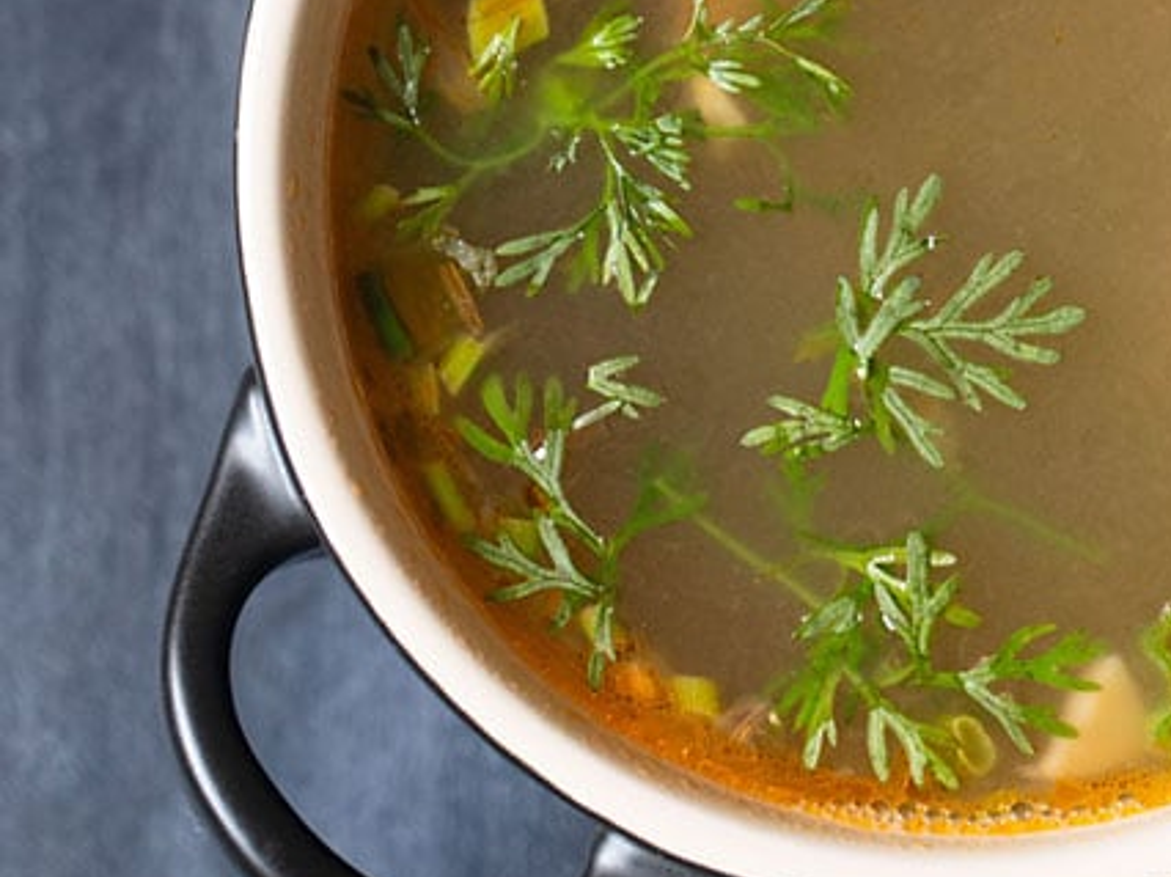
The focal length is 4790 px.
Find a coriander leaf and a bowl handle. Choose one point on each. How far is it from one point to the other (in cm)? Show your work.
Coriander leaf: pixel (916, 345), depth ≈ 33.5 cm
Bowl handle: pixel (314, 875), depth ≈ 32.7 cm
Gap in the image plane ≈ 5.4 cm
Depth gap = 33.5 − 32.7 = 0.8 cm
Straight-line distance = √(gap in the image plane² + depth gap²) = √(5.4² + 0.8²) = 5.5 cm
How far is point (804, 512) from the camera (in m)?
0.336
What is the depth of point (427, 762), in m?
0.366
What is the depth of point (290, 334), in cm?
32.5
